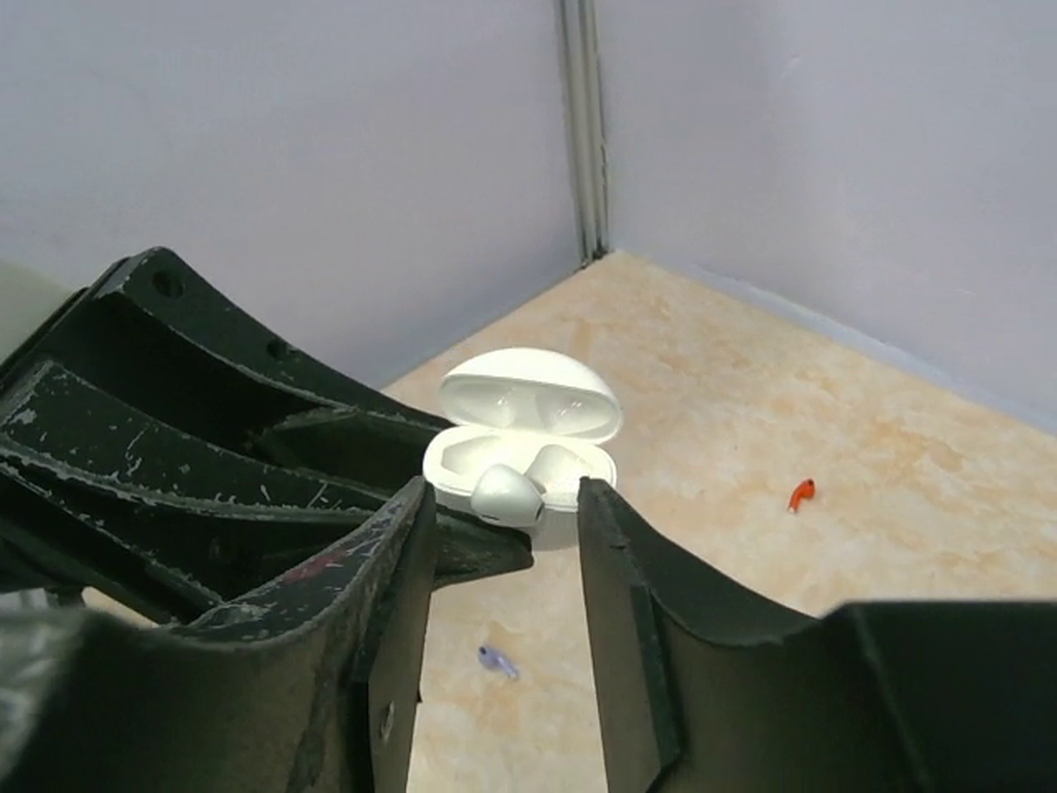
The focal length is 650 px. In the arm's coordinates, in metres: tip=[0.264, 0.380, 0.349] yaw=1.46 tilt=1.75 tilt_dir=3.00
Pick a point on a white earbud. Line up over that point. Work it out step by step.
White earbud: pixel (504, 499)
Going straight down, the gripper lands at: (514, 499)
Offset right in the picture ~ -0.002 m
Offset up in the picture ~ 0.000 m
Picture right, in the arm's axes = (cos(yaw), sin(yaw)) = (cos(1.46), sin(1.46)) = (0.111, 0.994)
Picture up, in the arm's axes = (-sin(yaw), cos(yaw)) = (-0.994, 0.111)
Move = offset right * picture right + offset up * picture up = -0.002 * (0.111, 0.994) + 0.000 * (-0.994, 0.111) = (0.000, -0.002) m
Goal = tip + move = (0.264, 0.380) + (0.000, -0.002) = (0.264, 0.378) m
Distance to move = sqrt(0.000**2 + (-0.002)**2) = 0.002 m
Lined up to begin with (within 0.02 m)? 0.002 < 0.02, so yes
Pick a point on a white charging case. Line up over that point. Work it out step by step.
White charging case: pixel (534, 412)
Going straight down, the gripper lands at: (514, 499)
Offset right in the picture ~ 0.006 m
Offset up in the picture ~ 0.021 m
Picture right, in the arm's axes = (cos(yaw), sin(yaw)) = (cos(1.46), sin(1.46)) = (0.111, 0.994)
Picture up, in the arm's axes = (-sin(yaw), cos(yaw)) = (-0.994, 0.111)
Move = offset right * picture right + offset up * picture up = 0.006 * (0.111, 0.994) + 0.021 * (-0.994, 0.111) = (-0.020, 0.008) m
Goal = tip + move = (0.264, 0.380) + (-0.020, 0.008) = (0.244, 0.388) m
Distance to move = sqrt((-0.020)**2 + 0.008**2) = 0.022 m
Lined up to begin with (within 0.02 m)? 0.022 >= 0.02, so no
